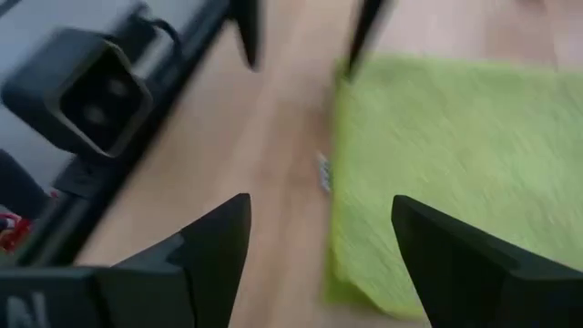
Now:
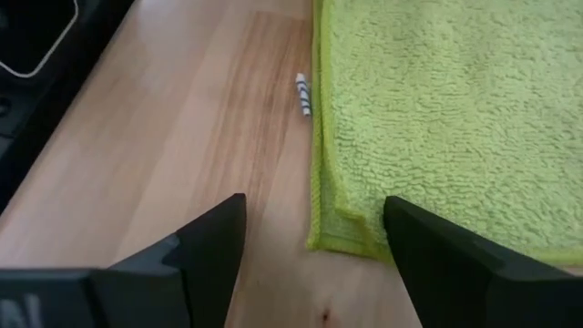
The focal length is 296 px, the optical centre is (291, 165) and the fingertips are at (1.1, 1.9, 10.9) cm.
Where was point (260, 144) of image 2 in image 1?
[285, 213]
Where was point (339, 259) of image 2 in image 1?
[347, 305]
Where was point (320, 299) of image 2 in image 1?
out of view
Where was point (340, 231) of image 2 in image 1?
[348, 282]
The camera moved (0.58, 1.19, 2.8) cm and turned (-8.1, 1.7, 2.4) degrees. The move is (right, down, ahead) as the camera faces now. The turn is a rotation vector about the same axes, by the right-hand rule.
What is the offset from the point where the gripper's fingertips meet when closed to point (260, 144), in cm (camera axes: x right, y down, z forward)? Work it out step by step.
Match in image 1: (285, 213)
Lens distortion: small
With the camera's turn undone = (285, 213) rotated by (8.1, -1.7, -2.4) degrees = (277, 171)
Parallax in y = 171 - 144 = 27 px
Pixels from centre = 171 - 165 = 6 px
Depth = (focal length · move down - pixels from centre · move ahead) / parallax = (296 · 1.19 - 6 · 2.8) / 27 = (352.24 - 16.8) / 27 = 335.44 / 27 = 12.4 cm
Right of the camera = (x - centre x) · depth / focal length = (260 - 291) · 12.4 / 296 = -1.3 cm
Down from the camera = (y - centre y) · depth / focal length = (144 - 165) · 12.4 / 296 = -0.9 cm
From the fingertips = (right, down, depth) - fingertips = (-1.3, -0.9, 12.4) - (1.1, 1.9, 10.9) = (-2.4, -2.8, 1.5) cm
Between the fingers? no
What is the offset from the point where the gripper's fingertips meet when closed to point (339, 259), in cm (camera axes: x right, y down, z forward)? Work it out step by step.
Match in image 1: (347, 305)
Lens distortion: small
With the camera's turn undone = (347, 305) rotated by (8.1, -1.7, -2.4) degrees = (340, 254)
Parallax in y = 254 - 259 = -5 px, too small to triangulate
Depth by eye ≈ 11.0 cm
Right of the camera = (x - centre x) · depth / focal length = (339 - 291) · 11.0 / 296 = 1.8 cm
Down from the camera = (y - centre y) · depth / focal length = (259 - 165) · 11.0 / 296 = 3.5 cm
From the fingertips = (right, down, depth) - fingertips = (1.8, 3.5, 11.0) - (1.1, 1.9, 10.9) = (0.7, 1.6, 0.1) cm
Between the fingers? maybe
